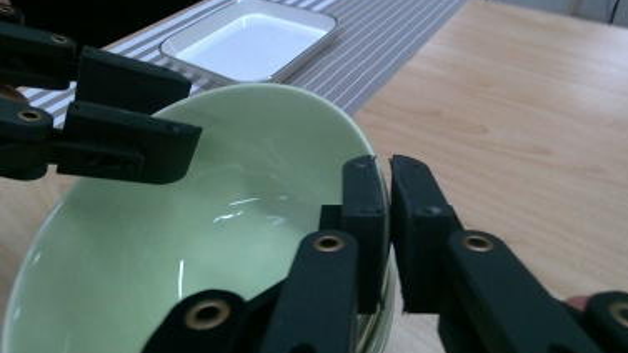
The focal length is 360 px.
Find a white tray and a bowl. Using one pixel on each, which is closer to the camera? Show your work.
White tray: at (250, 44), depth ≈ 40.4 cm
Bowl: at (140, 243), depth ≈ 14.9 cm
Compare the depths: 14.9 < 40.4
Closer to the camera: bowl
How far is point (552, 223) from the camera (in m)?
0.232
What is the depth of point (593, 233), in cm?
22.5
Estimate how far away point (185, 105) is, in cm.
14.0
